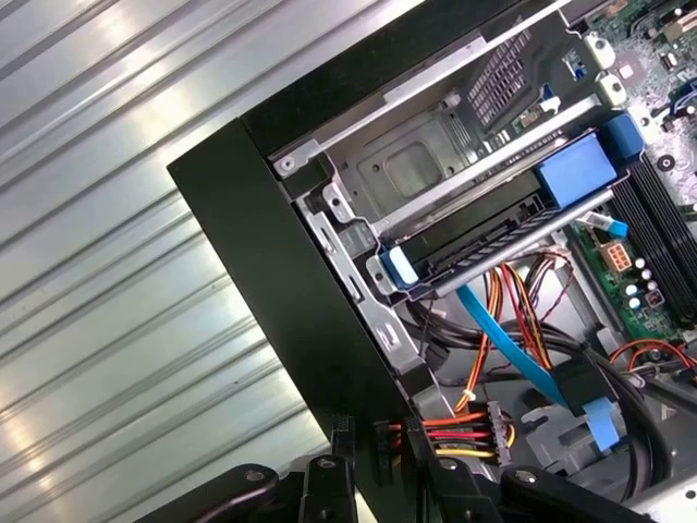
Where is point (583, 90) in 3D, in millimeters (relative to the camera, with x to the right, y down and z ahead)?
(102, -77, 185)

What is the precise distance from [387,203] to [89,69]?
26.3cm

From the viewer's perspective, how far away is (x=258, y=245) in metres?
0.168

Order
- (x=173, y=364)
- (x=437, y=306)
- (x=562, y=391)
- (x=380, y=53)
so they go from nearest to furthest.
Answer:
1. (x=562, y=391)
2. (x=380, y=53)
3. (x=437, y=306)
4. (x=173, y=364)

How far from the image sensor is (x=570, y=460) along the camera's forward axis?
32.3 centimetres

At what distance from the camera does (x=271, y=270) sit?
16.9 cm

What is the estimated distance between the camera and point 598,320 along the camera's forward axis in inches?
12.74

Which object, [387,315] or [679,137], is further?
[679,137]

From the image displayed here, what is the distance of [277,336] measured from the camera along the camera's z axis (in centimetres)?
17.0

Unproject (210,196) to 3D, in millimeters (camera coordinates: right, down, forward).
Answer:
(-54, -28, 168)

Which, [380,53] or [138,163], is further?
[138,163]

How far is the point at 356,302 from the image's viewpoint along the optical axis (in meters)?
0.172

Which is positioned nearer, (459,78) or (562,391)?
(562,391)

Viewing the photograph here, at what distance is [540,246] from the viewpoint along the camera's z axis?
1.058 ft

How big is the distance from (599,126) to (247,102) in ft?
0.839

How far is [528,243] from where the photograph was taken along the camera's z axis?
7.38 inches

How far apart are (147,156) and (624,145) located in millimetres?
328

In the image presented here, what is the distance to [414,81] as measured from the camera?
16.7cm

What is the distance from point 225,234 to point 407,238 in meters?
0.075

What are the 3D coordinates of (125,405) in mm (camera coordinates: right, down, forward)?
(-186, 116, 356)

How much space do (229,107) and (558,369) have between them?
305 millimetres

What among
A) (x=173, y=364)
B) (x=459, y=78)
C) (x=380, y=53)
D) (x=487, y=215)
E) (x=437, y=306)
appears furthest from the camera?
(x=173, y=364)

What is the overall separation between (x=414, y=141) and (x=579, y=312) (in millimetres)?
181
